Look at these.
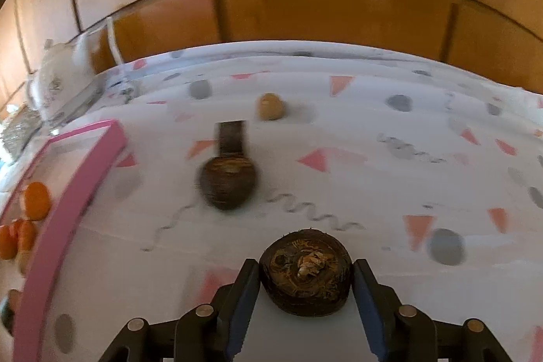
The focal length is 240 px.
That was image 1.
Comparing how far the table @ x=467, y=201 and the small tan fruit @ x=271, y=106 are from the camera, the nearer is the table.
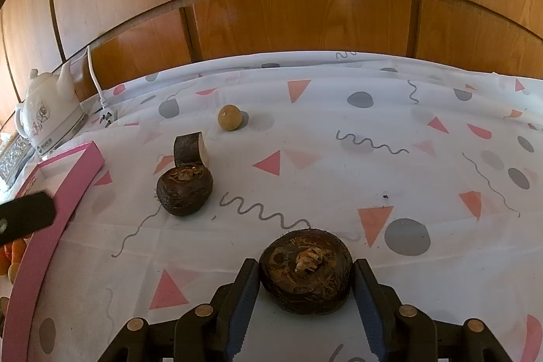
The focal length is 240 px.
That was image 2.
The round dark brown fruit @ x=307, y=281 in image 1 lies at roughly 3.9 in from the camera.
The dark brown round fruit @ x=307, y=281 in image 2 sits 4.0 in from the camera.
